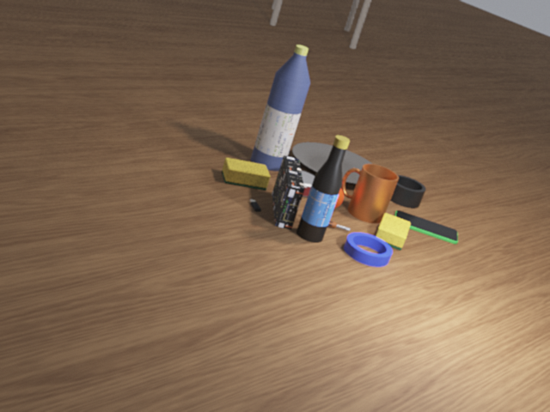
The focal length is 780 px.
I'd like to know the distance between the sponge seen at (393,231) and point (274,218). I need it in m. Answer: 0.3
How far from the camera would you say point (274,218) is (m)? Answer: 1.7
From the phone seen at (429,227), how far is the bottle seen at (282,111) (m)? Answer: 0.5
Tell me how far into the scene the bottle seen at (282,111) sits, measured from the camera. I need it in m. Answer: 1.9
Calculate the distance from point (414,227) to point (278,150). I need it in m. Answer: 0.4
How far away does the phone seen at (429,227) sit from the point where this was shot (m)? Answer: 1.9
